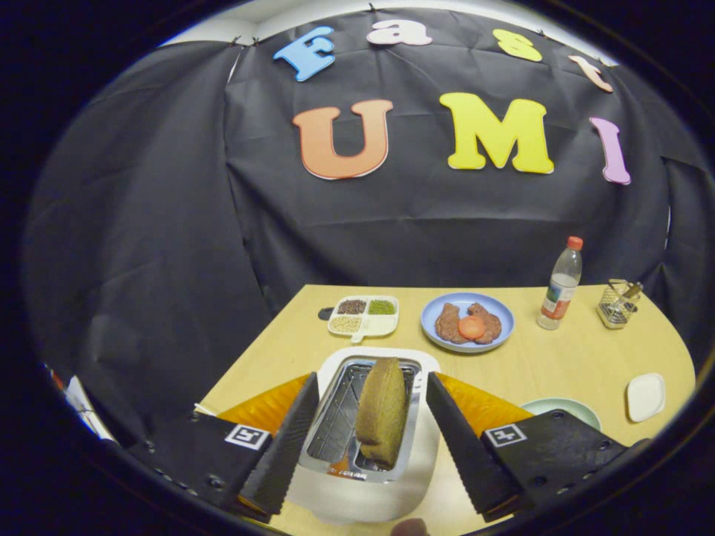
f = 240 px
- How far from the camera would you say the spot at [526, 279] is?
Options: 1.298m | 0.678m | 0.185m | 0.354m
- 0.678m
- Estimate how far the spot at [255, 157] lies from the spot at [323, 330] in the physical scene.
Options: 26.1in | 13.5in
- 26.1in
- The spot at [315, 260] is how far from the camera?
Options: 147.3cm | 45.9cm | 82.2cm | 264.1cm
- 82.2cm
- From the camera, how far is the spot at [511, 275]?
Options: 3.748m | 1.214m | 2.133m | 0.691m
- 0.691m
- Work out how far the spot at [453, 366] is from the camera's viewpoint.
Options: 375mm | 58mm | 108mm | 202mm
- 375mm
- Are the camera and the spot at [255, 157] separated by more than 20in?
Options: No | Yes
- Yes
